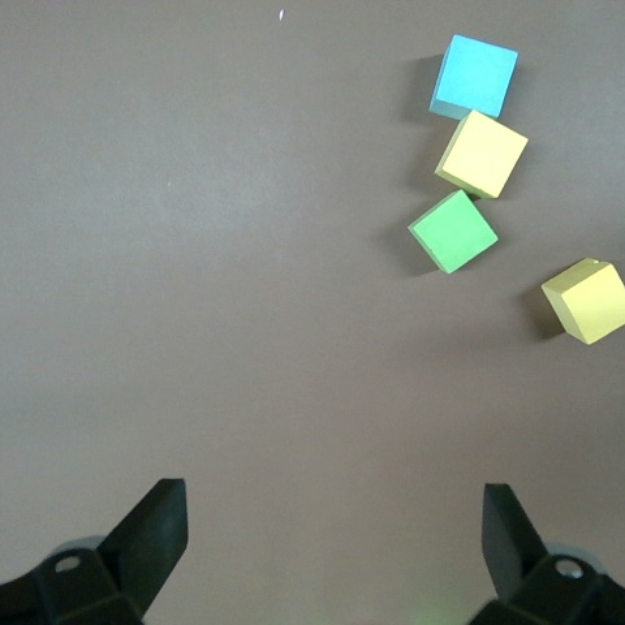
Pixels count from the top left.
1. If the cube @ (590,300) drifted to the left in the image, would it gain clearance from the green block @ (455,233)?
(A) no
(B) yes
A
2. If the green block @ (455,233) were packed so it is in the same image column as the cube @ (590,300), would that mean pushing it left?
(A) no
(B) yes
A
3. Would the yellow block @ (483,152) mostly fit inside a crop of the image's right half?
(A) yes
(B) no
A
